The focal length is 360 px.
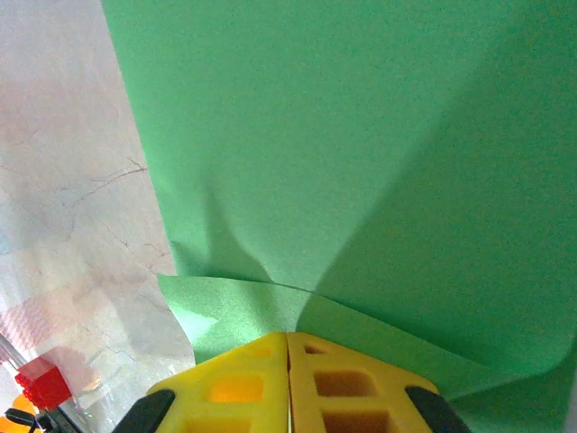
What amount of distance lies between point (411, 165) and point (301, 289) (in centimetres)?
4.0

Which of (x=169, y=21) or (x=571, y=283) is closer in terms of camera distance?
(x=571, y=283)

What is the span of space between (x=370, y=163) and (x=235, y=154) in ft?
0.109

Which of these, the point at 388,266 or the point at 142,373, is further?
the point at 142,373

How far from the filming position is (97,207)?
13.8 cm

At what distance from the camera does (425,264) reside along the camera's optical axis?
0.062 meters

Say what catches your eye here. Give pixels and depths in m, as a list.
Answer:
- paper (361, 135): 0.061 m
- red block (41, 383): 0.298 m

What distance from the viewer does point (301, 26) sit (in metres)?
0.061

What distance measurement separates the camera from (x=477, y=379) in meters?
0.062

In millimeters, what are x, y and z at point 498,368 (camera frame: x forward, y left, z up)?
(60, -37, -26)

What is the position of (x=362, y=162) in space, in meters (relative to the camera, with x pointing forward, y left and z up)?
(0.063, -0.014, 0.010)

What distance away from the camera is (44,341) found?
299mm

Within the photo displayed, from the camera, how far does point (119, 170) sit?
0.117 metres

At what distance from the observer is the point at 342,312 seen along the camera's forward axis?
0.252 ft

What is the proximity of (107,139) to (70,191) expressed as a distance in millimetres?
50

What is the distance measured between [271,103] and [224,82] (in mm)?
13

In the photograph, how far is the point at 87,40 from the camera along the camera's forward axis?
10.1cm

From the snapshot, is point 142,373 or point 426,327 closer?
point 426,327
